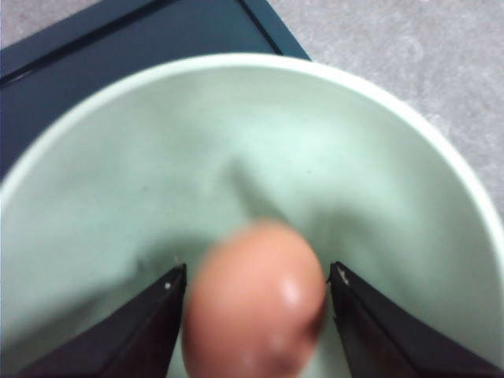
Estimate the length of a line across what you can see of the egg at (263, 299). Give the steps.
True span: about 4.0 cm
Endpoints: (187, 299), (324, 299)
Apparent span = 324 - 187 = 137 px
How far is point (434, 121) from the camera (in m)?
0.175
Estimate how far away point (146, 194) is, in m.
0.126
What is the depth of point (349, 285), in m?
0.107
